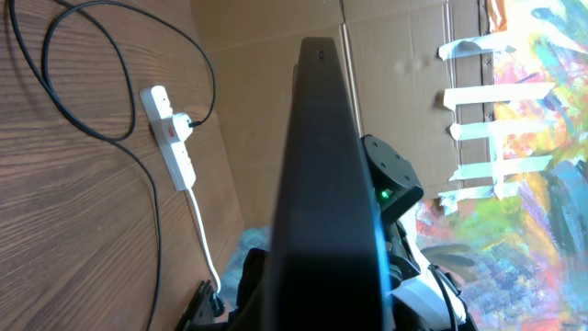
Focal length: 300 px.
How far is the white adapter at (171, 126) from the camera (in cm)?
58.3
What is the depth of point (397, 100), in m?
0.908
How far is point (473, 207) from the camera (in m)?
0.981
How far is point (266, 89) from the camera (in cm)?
92.6
